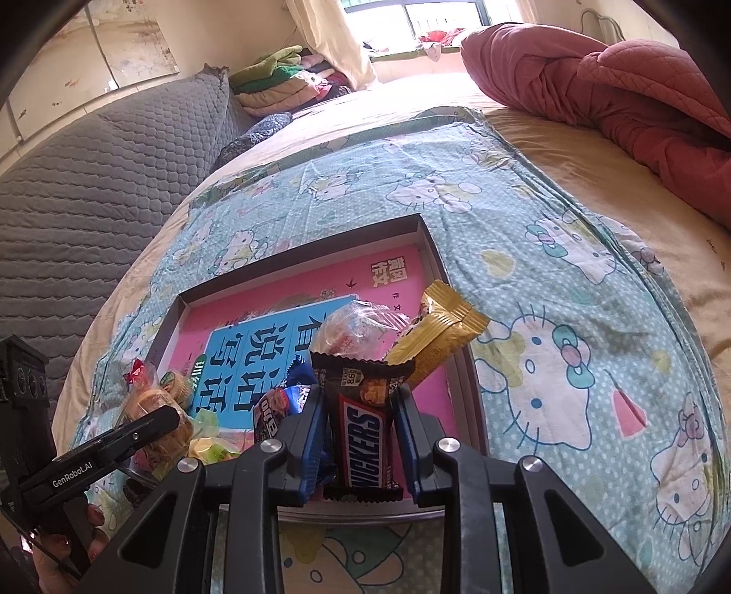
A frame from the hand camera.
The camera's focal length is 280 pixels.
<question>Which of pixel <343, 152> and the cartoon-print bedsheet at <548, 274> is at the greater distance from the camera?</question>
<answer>pixel <343, 152></answer>
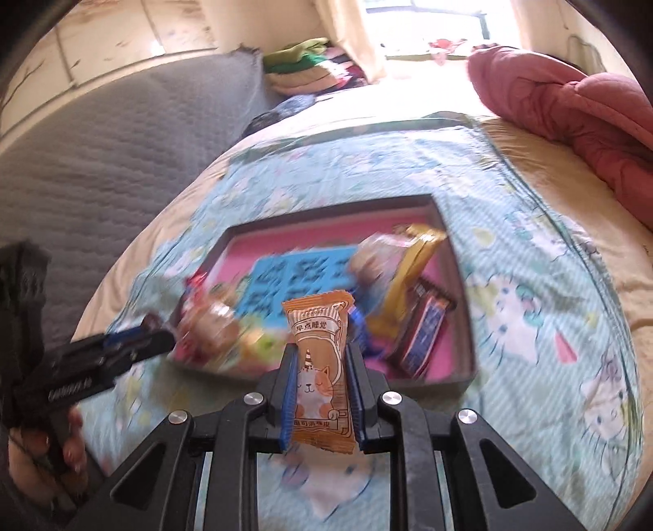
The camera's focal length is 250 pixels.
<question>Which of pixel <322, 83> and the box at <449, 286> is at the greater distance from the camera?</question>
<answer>pixel <322, 83></answer>
